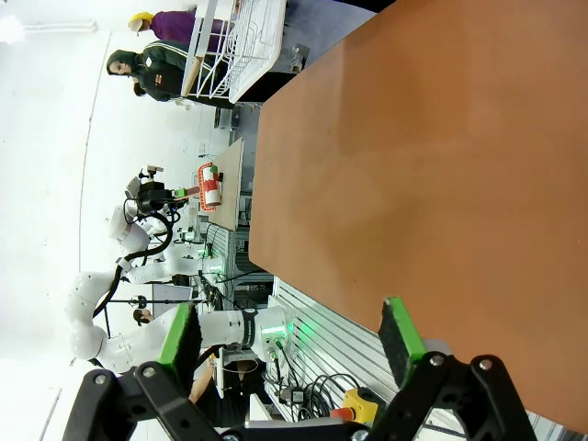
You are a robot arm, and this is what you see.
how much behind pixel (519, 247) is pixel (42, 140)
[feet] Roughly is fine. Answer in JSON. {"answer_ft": 10}
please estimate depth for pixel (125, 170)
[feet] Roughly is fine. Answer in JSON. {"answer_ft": 13}
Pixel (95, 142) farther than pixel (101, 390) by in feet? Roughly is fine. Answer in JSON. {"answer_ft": 12}
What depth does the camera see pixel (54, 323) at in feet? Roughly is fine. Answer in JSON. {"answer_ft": 12}
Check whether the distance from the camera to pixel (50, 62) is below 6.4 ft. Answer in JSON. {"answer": false}
